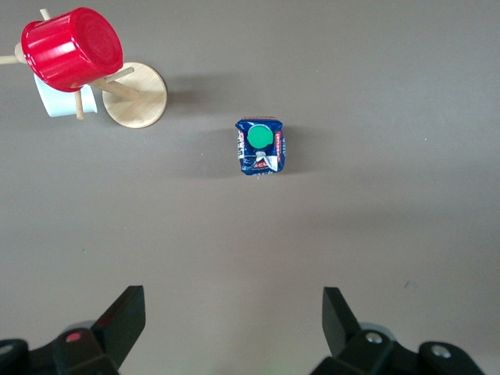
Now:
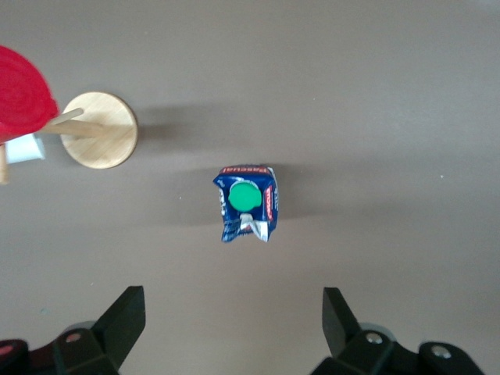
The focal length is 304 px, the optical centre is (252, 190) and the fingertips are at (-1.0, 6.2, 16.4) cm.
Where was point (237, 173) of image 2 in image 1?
[254, 120]
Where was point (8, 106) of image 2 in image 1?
[98, 53]
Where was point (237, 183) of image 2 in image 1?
[254, 126]
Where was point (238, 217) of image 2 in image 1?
[254, 154]
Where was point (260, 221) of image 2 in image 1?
[271, 155]
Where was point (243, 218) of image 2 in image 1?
[258, 154]
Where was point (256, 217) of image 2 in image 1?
[268, 153]
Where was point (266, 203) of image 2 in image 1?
[276, 146]
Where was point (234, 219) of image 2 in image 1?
[251, 154]
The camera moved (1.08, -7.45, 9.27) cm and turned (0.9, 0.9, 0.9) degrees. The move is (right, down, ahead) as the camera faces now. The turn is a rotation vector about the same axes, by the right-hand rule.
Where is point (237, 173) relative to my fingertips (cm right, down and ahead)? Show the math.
In image 1: (254, 120)
Lens distortion: small
Without the rotation = (254, 120) rotated by (-0.9, -0.9, -0.9) degrees = (248, 125)
Parallax in y = 125 - 173 = -48 px
Pixels from centre = 125 - 190 = -65 px
Depth = (focal length · move down - pixels from centre · move ahead) / parallax = (304 · (-7.45) - (-65) · 9.27) / (-48) = (-2264.8 - (-602.55)) / (-48) = -1662.25 / (-48) = 34.6 cm
Right of the camera = (x - centre x) · depth / focal length = (237 - 252) · 34.6 / 304 = -1.7 cm
Down from the camera = (y - centre y) · depth / focal length = (173 - 190) · 34.6 / 304 = -1.9 cm
Offset = (right, down, depth) - fingertips = (-1.7, -1.9, 34.6) - (-1.0, 6.2, 16.4) = (-0.7, -8.1, 18.2) cm
Is that point where the fingertips would close? no
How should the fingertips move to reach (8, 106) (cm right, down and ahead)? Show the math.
In image 1: (98, 53)
Lens distortion: small
Without the rotation = (98, 53) rotated by (-0.9, -0.9, -0.9) degrees = (91, 60)
Parallax in x = 91 - 8 = 83 px
Pixels from centre = 91 - 252 = -161 px
Depth = (focal length · move right - pixels from centre · move ahead) / parallax = (304 · 1.08 - (-161) · 9.27) / 83 = (328.32 - (-1492.47)) / 83 = 1820.79 / 83 = 21.9 cm
Right of the camera ≈ -17.8 cm
Down from the camera ≈ -6.1 cm
Offset = (right, down, depth) - fingertips = (-17.8, -6.1, 21.9) - (-1.0, 6.2, 16.4) = (-16.8, -12.3, 5.5) cm
Is that point where the fingertips would close? no
